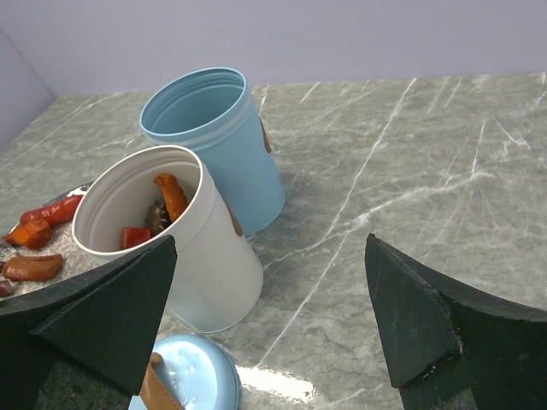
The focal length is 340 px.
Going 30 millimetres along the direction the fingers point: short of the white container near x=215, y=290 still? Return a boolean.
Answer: True
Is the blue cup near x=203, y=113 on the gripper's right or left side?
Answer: Left.
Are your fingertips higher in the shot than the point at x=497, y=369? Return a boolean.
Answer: True.
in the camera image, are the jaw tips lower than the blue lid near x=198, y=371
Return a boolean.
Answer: False.
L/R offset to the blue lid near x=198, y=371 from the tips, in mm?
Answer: Left by 63 millimetres.
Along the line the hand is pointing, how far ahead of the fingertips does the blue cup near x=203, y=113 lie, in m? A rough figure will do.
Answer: 0.23 metres.
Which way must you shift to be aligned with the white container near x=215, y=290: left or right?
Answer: Left.
